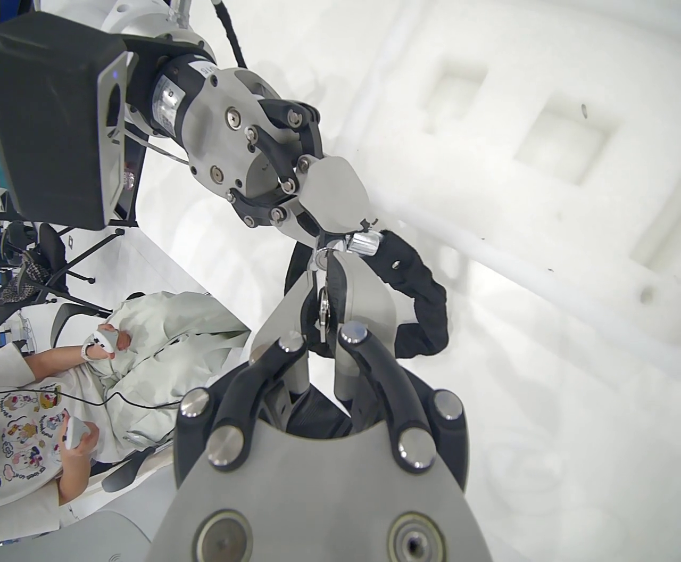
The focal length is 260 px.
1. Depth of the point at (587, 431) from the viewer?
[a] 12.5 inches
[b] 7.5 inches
[b]
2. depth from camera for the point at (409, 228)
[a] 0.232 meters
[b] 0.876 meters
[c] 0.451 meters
[a]
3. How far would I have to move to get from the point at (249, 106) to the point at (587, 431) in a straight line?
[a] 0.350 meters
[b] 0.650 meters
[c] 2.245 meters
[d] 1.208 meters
[a]
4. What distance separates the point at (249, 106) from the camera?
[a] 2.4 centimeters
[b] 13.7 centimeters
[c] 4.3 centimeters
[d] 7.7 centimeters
[b]
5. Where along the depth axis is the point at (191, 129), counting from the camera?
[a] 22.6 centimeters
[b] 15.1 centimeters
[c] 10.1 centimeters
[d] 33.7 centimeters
[b]
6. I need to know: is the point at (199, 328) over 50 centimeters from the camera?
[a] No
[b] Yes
[b]
